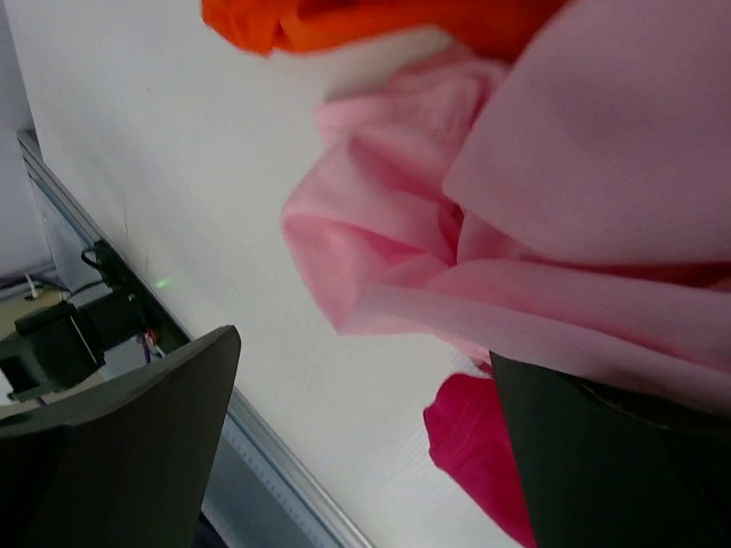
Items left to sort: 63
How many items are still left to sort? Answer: 63 items
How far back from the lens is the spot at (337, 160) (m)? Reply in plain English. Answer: I'd say 0.161 m.
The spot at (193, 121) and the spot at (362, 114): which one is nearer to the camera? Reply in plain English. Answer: The spot at (362, 114) is closer to the camera.
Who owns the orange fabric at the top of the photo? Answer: Can't tell from the photo
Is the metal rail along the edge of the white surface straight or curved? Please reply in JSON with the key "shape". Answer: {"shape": "straight"}
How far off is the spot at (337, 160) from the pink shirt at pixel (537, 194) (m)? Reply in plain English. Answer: About 0.078 m, straight-line.
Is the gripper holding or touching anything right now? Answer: Not gripping; maybe touching pink cloth
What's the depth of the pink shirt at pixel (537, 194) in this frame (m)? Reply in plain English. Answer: It's about 0.107 m away.
